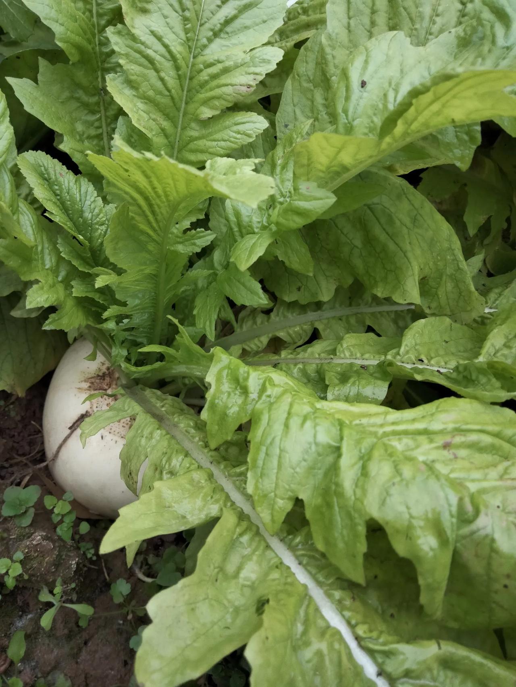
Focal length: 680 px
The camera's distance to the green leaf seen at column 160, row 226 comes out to 411 mm.
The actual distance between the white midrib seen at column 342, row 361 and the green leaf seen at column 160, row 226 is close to 152 mm.
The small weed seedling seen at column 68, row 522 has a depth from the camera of 506 mm.
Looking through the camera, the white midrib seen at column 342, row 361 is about 464 mm away.
